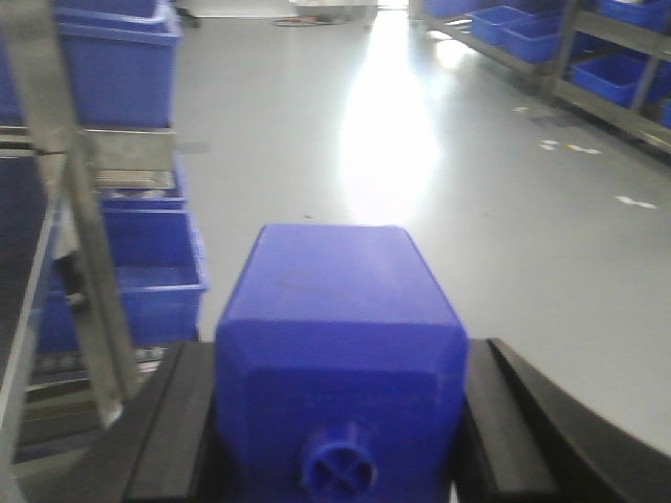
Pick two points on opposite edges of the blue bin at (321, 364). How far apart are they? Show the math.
Real span: about 3.9 cm
Endpoints: (216, 364), (464, 364)
Span in the image = 464 - 216 = 248 px
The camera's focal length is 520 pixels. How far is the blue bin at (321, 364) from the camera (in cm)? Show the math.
Distance from the camera = focal length * real span / span in the image = 520 * 3.9 / 248 = 8.2 cm
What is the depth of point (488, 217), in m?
2.280
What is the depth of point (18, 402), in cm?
41.6
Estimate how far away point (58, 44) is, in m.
0.688
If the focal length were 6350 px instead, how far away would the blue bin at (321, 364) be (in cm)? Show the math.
Distance from the camera = focal length * real span / span in the image = 6350 * 3.9 / 248 = 99.9 cm
